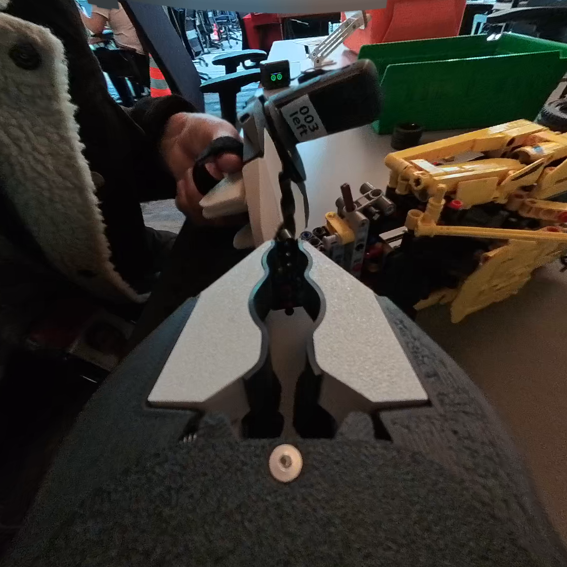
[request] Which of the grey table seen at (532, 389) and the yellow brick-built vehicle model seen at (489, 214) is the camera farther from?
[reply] the grey table
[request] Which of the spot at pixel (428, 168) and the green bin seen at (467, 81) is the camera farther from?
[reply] the green bin seen at (467, 81)
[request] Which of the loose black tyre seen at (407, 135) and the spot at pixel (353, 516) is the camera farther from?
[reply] the loose black tyre seen at (407, 135)
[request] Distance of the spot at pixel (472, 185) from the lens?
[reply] 13.4 centimetres
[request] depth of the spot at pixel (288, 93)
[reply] 23.2 centimetres
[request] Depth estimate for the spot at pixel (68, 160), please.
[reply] 19.1 centimetres
